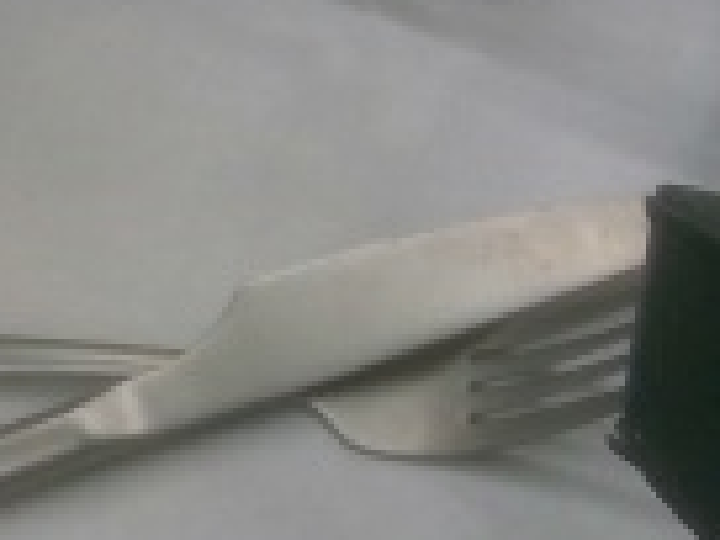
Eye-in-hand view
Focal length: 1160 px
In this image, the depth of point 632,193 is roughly 22.8 centimeters.
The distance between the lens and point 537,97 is 24.3 centimeters.
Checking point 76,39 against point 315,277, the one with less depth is point 315,277.
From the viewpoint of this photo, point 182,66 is 25.0 centimeters away.
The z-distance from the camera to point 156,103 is 24.3 centimeters.
